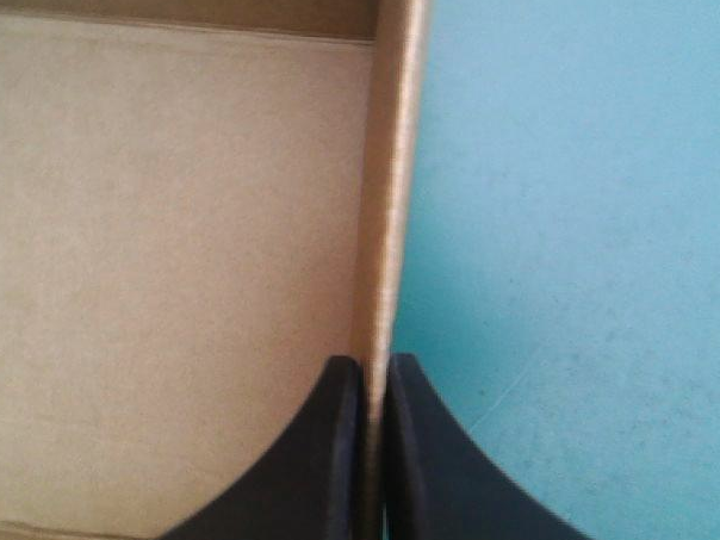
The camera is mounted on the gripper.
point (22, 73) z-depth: 19 cm
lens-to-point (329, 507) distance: 7 cm
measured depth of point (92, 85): 19 cm
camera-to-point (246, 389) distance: 20 cm
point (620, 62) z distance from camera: 19 cm
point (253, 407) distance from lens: 20 cm
